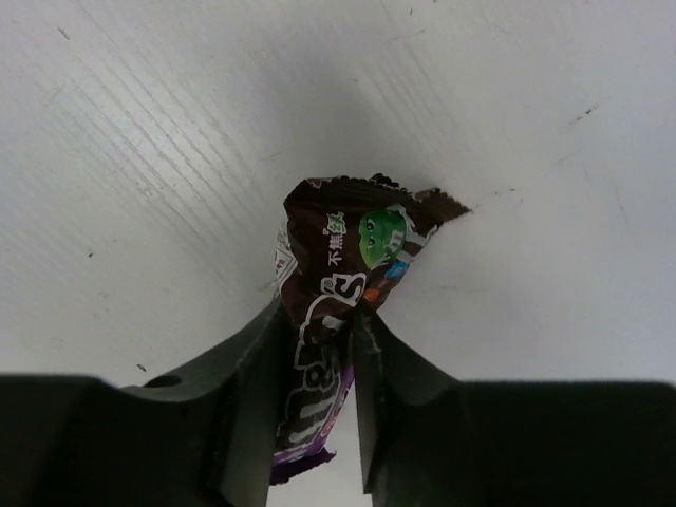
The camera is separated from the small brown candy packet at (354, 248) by 11.7 centimetres.
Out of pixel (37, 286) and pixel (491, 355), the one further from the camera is pixel (491, 355).
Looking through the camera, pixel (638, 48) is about 12.4 centimetres away.
